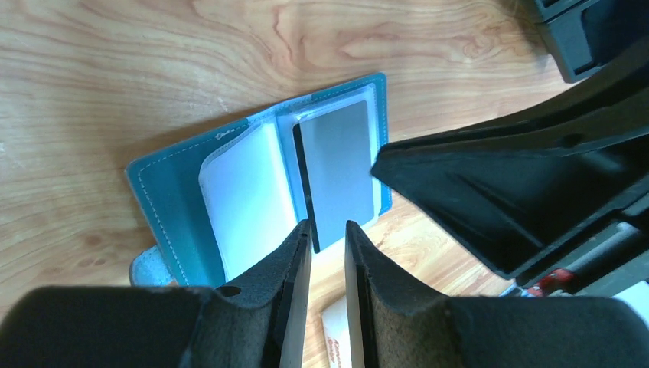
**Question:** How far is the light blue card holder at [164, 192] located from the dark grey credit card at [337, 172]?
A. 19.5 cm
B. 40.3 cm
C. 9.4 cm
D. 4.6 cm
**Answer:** C.

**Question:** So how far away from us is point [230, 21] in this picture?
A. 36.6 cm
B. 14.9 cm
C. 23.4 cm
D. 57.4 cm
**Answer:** B.

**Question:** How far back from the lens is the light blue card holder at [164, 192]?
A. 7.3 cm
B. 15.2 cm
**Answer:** B.

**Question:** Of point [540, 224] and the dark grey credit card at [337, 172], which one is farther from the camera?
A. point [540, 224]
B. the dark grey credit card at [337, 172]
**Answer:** B.

